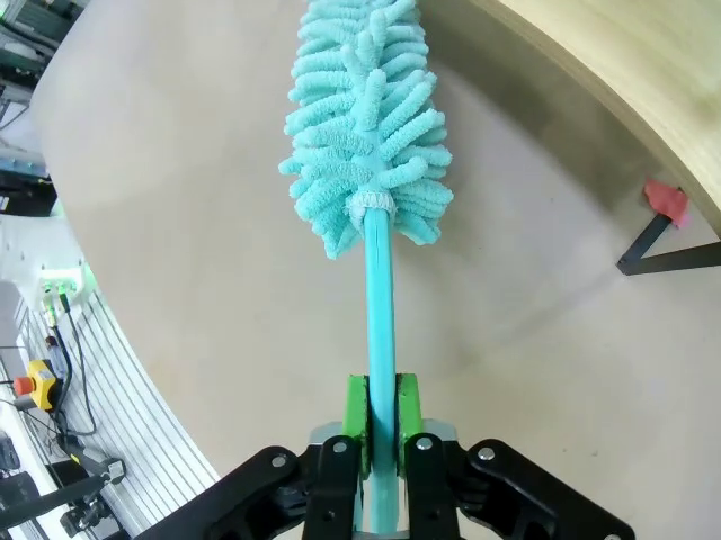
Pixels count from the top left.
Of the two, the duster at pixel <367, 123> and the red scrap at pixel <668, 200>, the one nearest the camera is the duster.
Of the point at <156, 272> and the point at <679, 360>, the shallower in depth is the point at <679, 360>.
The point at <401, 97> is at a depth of 6.0 inches.
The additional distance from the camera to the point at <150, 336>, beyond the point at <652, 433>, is 8.1 inches.
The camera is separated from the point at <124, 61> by 18.1 inches.
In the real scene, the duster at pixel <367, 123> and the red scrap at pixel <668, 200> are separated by 8.7 inches, point to point.
